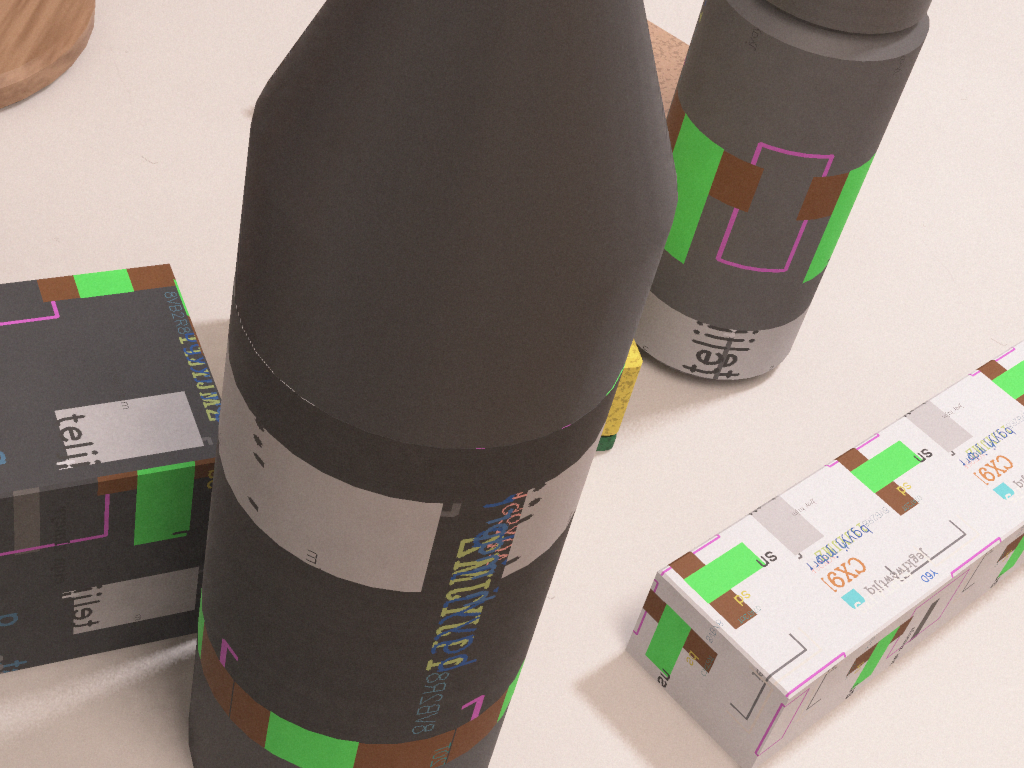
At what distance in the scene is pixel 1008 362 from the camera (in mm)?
523

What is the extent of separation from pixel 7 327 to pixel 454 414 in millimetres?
163

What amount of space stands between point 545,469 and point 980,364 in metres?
0.30

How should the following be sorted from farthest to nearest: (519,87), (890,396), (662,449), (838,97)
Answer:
(890,396), (662,449), (838,97), (519,87)

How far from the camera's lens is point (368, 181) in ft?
0.88

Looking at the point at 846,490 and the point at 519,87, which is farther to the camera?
the point at 846,490

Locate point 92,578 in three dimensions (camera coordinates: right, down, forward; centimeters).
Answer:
(-10.0, 4.7, 40.7)

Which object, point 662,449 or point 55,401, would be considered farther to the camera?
point 662,449

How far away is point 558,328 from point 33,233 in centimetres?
29.8

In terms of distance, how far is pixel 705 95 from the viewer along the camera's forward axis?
0.48 m

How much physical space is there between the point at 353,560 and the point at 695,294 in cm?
22.1

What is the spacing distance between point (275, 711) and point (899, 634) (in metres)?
0.18

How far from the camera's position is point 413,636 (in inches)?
13.29

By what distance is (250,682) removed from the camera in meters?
0.36

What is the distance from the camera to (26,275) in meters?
0.52

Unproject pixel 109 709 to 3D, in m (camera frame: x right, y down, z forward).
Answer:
(-0.099, 0.080, 0.420)

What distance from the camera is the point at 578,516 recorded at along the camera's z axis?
0.49 metres

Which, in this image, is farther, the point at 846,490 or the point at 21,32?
the point at 21,32

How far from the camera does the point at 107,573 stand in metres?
0.41

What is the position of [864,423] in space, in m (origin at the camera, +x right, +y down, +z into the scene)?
(0.113, 0.013, 0.545)

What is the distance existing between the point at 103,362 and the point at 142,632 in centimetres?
7.2

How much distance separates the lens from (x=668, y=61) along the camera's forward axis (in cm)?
60.1

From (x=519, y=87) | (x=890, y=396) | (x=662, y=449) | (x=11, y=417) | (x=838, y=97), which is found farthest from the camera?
(x=890, y=396)
